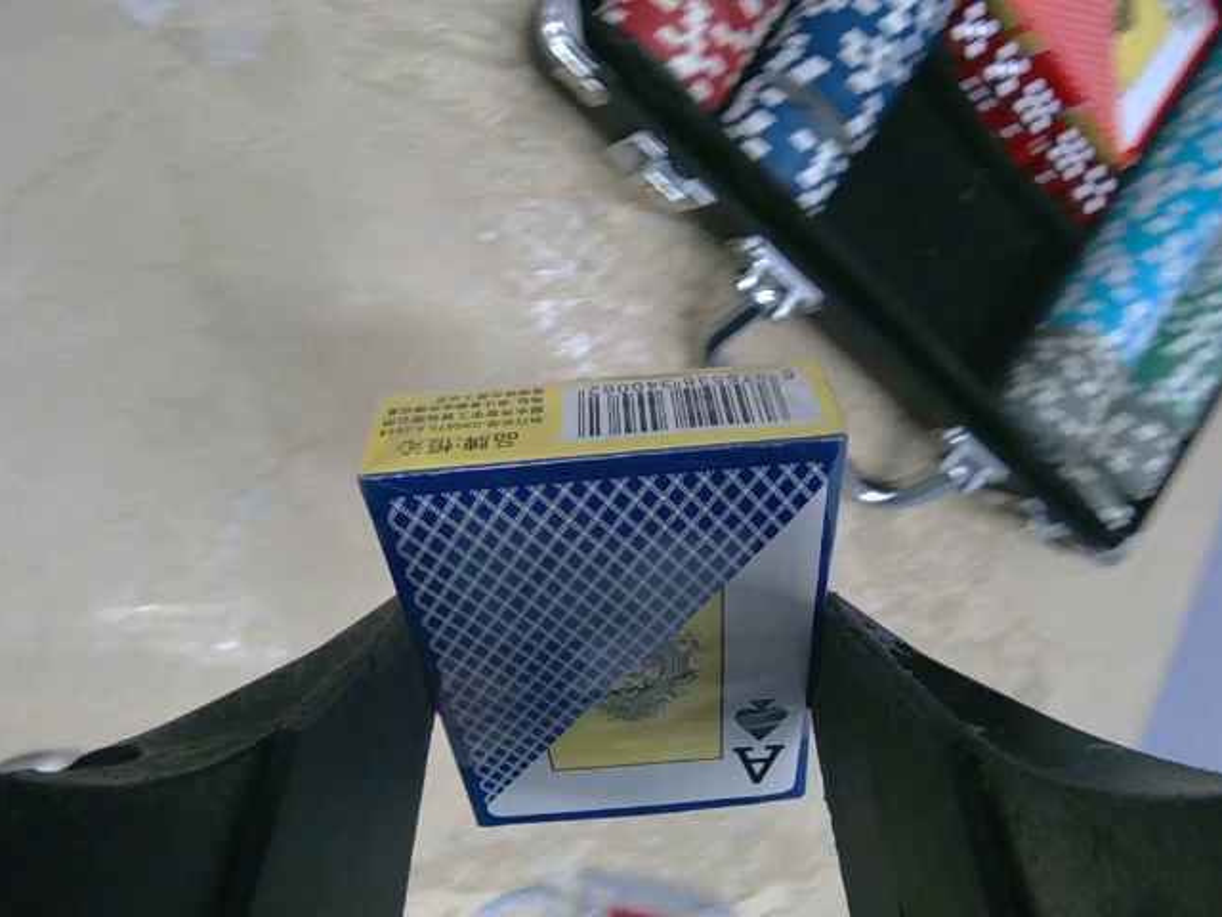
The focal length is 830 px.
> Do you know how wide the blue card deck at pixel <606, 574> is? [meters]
My estimate is 0.061m.
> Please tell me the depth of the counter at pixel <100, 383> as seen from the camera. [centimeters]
The depth is 21.1cm.
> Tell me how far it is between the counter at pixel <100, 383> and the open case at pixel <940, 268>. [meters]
That's roughly 0.263m.
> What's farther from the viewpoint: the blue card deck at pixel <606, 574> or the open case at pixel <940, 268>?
The open case is further.
